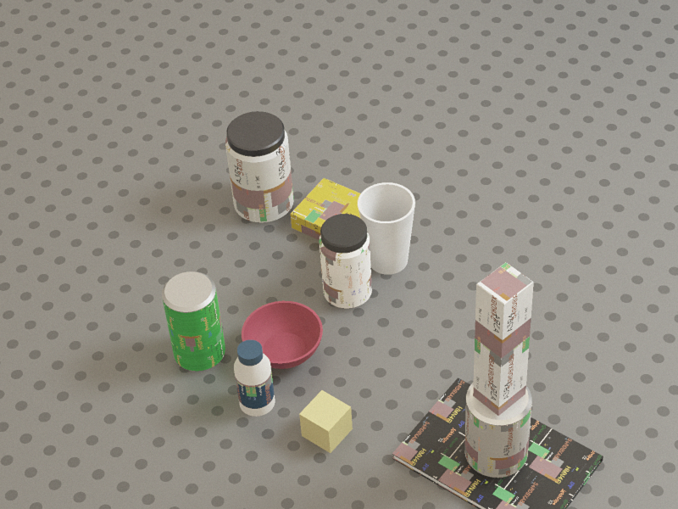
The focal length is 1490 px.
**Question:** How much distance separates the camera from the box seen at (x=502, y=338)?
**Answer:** 1.56 meters.

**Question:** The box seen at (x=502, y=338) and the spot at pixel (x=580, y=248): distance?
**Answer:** 0.47 meters.

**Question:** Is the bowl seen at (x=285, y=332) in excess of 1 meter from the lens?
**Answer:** Yes.

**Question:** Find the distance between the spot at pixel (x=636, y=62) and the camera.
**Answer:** 2.25 meters.

